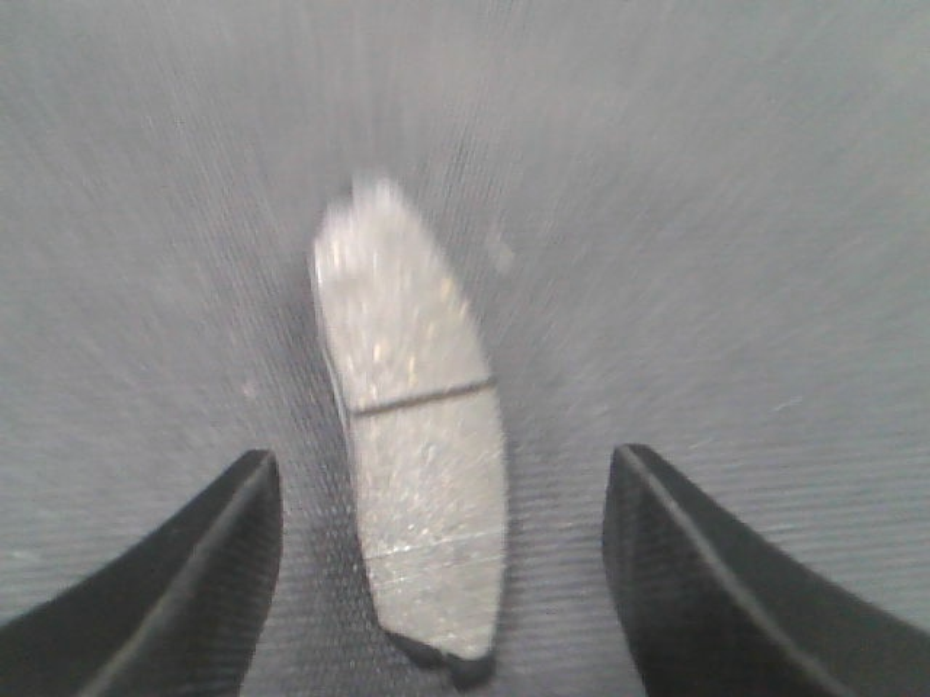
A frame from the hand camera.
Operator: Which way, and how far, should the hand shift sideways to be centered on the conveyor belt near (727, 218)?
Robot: 7.6 cm right
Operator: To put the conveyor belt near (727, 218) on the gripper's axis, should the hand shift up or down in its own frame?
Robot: up
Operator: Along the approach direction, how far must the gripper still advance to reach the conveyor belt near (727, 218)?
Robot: around 8.6 cm
